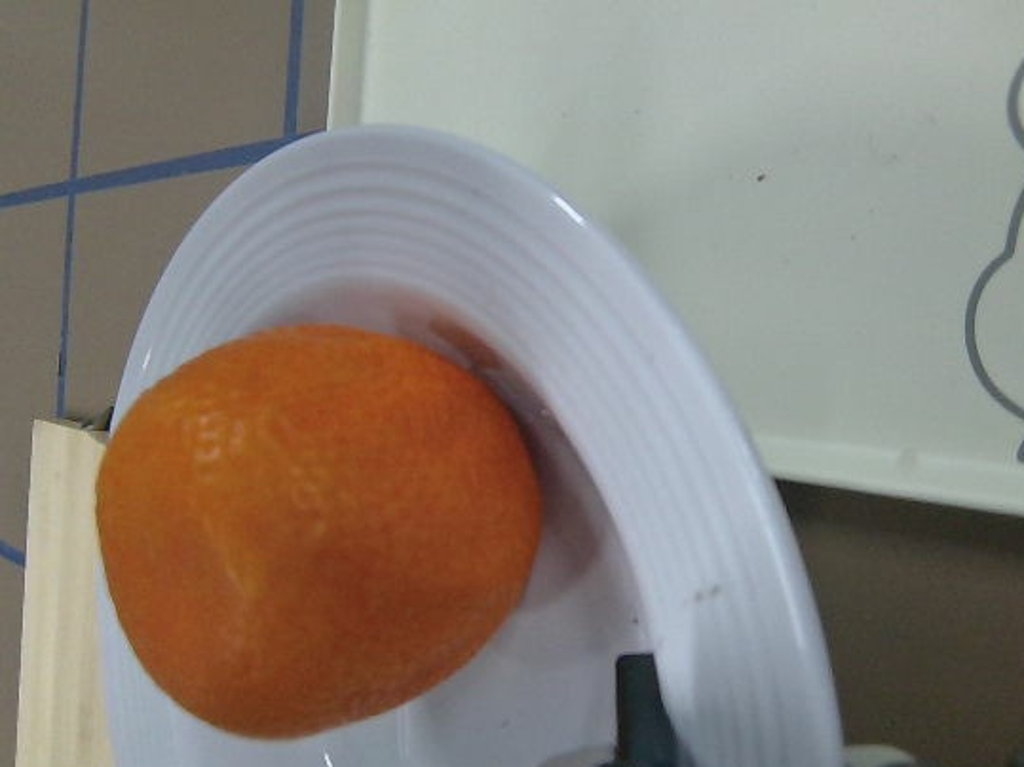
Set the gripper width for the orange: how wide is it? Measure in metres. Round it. 0.08 metres
